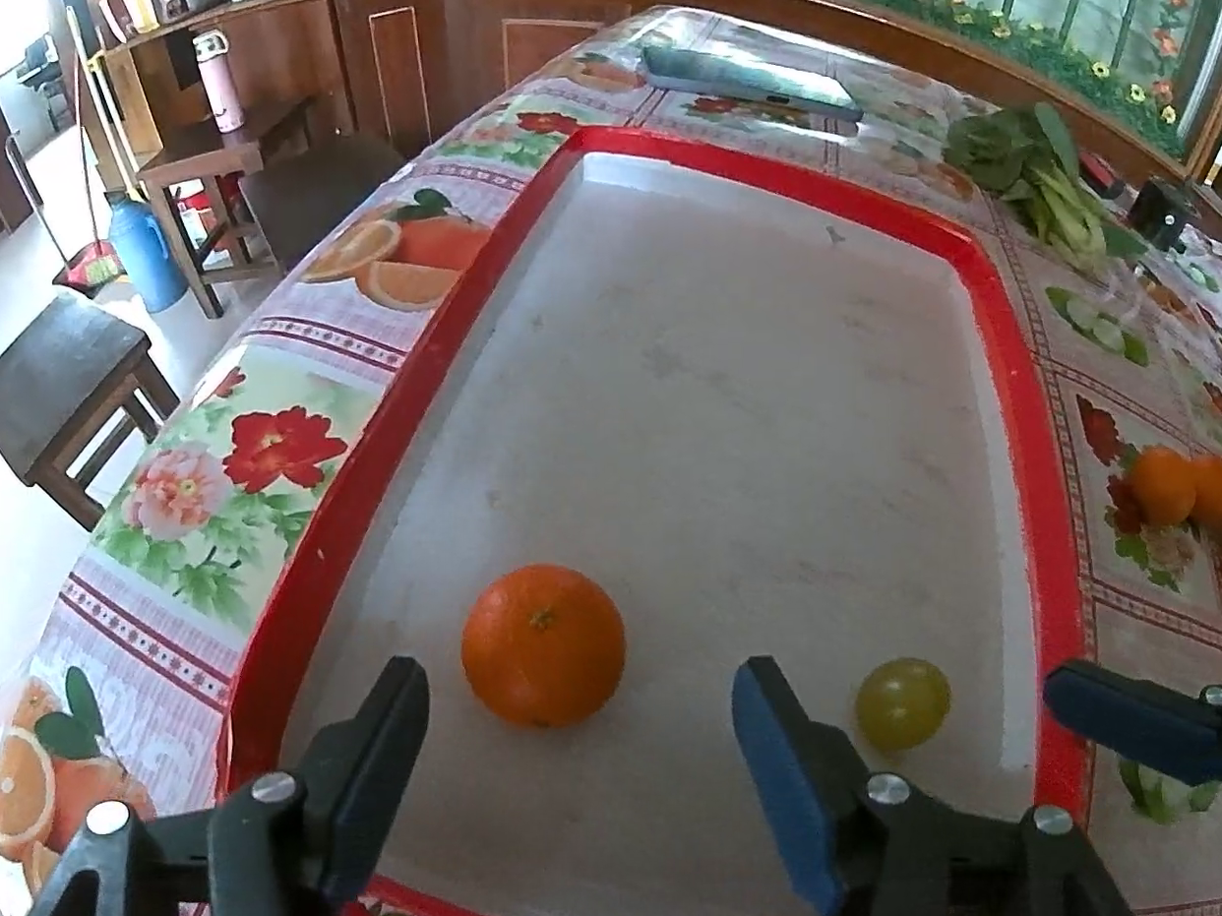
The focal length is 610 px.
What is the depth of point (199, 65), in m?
0.800
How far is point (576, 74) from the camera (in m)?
0.337
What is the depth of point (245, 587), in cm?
15.4
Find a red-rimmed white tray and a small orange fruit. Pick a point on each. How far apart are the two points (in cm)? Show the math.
Red-rimmed white tray: pixel (742, 390), depth ≈ 19.6 cm
Small orange fruit: pixel (545, 634), depth ≈ 12.0 cm
Difference in the image plane ≈ 9.0 cm
Depth difference = 19.6 - 12.0 = 7.6 cm
Straight-line distance = sqrt(difference in the image plane^2 + depth difference^2) = sqrt(9.0^2 + 7.6^2) = 11.8 cm
